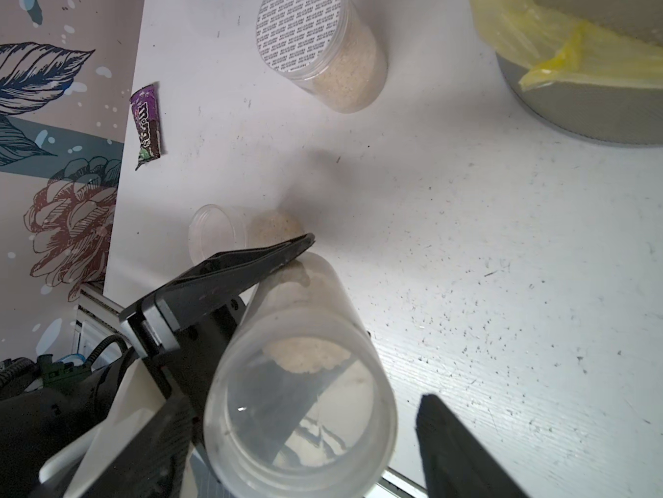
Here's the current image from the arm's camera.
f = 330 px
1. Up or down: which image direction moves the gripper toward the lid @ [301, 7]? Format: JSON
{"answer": "up"}
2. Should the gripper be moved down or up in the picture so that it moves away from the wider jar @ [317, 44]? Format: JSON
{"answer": "down"}
